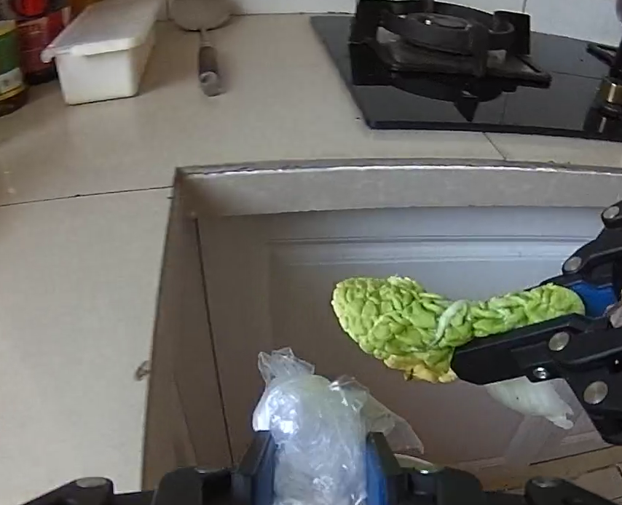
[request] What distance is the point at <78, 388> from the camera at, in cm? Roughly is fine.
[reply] 27 centimetres
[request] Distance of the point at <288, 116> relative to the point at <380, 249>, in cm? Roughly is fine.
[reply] 18 centimetres
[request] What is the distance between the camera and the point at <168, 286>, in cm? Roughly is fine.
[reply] 35 centimetres
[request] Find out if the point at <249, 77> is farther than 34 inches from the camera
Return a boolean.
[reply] false
